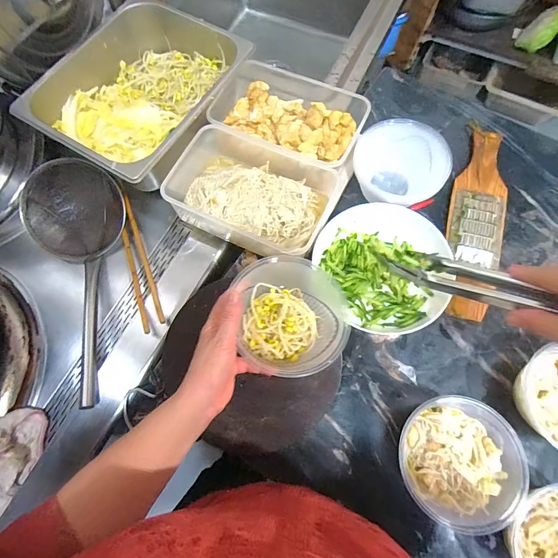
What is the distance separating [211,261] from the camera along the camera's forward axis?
57.6 centimetres

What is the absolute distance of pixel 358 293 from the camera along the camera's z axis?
21.40 inches

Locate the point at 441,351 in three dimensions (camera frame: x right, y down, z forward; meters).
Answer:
(0.245, 0.110, 0.527)

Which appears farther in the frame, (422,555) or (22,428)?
(22,428)

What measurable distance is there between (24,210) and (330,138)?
1.845ft

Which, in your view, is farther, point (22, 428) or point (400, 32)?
point (400, 32)

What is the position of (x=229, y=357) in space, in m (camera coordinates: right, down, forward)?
(-0.052, 0.082, 0.357)

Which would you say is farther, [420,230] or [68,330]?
[68,330]

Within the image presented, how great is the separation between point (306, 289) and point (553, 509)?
39.4cm

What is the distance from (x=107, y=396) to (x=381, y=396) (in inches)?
16.11

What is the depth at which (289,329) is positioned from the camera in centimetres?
43.8

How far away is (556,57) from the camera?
128.4 cm

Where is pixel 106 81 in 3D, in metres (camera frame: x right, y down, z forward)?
(-0.324, -0.370, 0.626)

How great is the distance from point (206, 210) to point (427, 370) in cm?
41.7

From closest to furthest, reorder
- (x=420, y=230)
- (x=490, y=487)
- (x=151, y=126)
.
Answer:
(x=490, y=487)
(x=420, y=230)
(x=151, y=126)

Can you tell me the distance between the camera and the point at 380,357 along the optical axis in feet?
1.706

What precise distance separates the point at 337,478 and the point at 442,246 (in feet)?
1.193

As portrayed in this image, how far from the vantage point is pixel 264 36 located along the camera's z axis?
42.94 inches

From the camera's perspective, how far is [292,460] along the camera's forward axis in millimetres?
472

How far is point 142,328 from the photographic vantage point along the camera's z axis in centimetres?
53.4

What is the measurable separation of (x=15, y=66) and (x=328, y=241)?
56.8cm

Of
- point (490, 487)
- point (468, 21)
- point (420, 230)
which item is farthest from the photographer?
point (468, 21)

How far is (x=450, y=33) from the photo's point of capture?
4.611 ft
